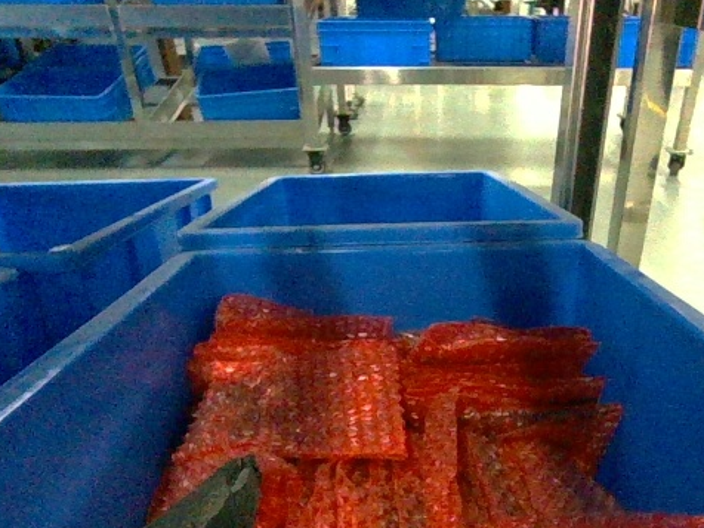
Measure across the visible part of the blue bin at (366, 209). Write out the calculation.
Real size ≈ 35.3 cm
Endpoints: (208, 214), (551, 204)
Size in the image = √((551 - 208)² + (214 - 204)²) = 343 px
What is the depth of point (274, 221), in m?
0.819
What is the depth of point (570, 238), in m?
0.529
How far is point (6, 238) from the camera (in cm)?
89.6
